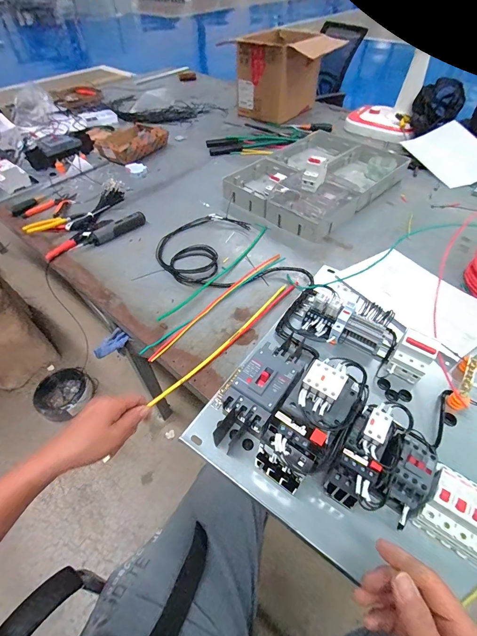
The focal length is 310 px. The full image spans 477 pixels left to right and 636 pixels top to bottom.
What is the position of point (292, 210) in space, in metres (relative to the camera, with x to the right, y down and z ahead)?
(0.144, -0.286, 0.831)

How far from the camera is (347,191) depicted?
2.687ft

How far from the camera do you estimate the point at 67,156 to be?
1.044m

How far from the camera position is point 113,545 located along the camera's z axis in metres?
0.918

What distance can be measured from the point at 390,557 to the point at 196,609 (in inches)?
11.83

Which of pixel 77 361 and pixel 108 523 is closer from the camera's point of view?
pixel 108 523

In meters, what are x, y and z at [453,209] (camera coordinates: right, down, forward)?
(0.630, -0.319, 0.917)

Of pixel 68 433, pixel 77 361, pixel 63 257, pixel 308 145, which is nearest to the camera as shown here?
pixel 68 433

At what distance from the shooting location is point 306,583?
0.836 m

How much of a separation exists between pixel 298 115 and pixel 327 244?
98.7 cm

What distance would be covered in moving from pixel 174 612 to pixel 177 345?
0.394 m

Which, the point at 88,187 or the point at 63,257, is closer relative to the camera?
the point at 63,257

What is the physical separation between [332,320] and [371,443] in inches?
10.09

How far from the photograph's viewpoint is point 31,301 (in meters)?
1.567

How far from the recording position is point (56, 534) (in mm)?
935

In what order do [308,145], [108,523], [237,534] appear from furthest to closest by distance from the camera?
[308,145]
[108,523]
[237,534]

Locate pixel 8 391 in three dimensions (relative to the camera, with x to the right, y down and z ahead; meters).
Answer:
(-0.903, 0.287, 1.231)

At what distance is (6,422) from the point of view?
1.185 meters

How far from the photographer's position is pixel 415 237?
803 mm

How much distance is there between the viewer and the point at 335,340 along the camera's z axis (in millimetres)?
583

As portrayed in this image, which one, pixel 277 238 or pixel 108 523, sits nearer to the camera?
pixel 277 238

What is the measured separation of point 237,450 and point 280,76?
1.331m

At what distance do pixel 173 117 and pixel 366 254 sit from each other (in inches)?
43.87
